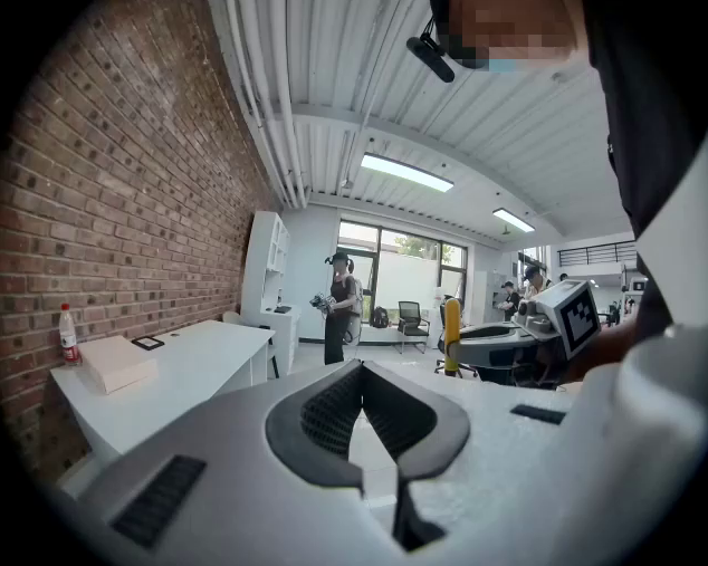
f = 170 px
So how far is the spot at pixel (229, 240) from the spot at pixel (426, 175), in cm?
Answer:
229.9 cm.
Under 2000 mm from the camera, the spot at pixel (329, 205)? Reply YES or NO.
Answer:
NO.
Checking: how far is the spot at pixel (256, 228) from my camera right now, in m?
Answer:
1.763 m.
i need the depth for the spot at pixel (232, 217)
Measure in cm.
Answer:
138.7 cm.
